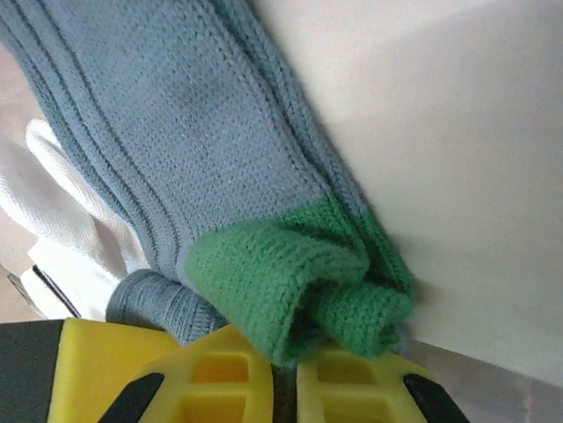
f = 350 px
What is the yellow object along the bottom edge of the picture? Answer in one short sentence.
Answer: It is the gripper holding the camera's view, with two yellow fingers.
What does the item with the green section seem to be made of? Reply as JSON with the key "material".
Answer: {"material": "knitted fabric"}
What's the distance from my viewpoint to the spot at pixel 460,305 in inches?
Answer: about 2.5 inches
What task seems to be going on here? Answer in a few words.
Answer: Picking up or moving a sock
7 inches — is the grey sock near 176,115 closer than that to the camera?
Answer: yes
